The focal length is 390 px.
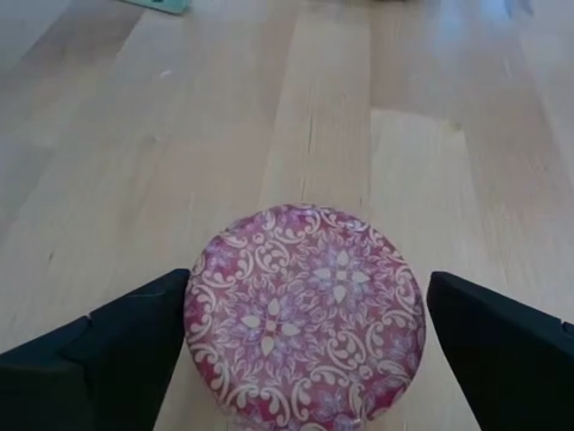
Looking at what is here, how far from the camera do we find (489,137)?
0.198m

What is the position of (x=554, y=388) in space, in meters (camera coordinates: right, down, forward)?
(0.045, 0.029, 0.066)

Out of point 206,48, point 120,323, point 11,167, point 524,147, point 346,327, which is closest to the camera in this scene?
point 120,323

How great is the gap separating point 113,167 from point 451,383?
0.513ft

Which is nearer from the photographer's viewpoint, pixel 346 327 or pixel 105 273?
pixel 346 327

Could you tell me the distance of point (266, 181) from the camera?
17.0 cm

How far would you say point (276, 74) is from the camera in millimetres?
213

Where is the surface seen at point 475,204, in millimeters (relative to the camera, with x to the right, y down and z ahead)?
(83, -5, 173)

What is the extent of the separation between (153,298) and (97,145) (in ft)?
0.390

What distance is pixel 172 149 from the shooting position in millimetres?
176

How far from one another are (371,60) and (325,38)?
0.105ft

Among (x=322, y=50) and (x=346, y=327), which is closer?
(x=346, y=327)

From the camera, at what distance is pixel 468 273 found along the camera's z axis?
0.500ft

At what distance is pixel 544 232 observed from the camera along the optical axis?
16.7 centimetres

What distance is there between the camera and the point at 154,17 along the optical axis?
0.236 metres

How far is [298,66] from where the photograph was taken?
0.219m

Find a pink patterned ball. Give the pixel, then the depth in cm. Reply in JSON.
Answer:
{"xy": [303, 314], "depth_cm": 9.3}

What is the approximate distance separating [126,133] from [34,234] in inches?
2.41
